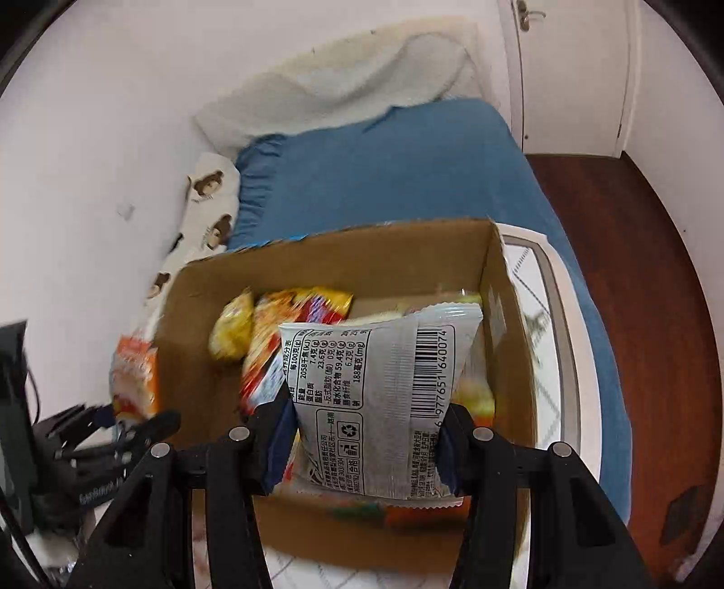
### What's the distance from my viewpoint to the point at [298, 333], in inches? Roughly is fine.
4 inches.

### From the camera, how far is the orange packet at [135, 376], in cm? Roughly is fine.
23 centimetres.

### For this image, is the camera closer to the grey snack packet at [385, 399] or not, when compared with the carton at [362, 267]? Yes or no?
Yes.

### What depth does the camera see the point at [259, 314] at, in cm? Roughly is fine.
31 centimetres.

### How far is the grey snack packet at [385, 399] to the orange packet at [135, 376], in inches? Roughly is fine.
12 inches.

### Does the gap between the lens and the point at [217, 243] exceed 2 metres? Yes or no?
No.

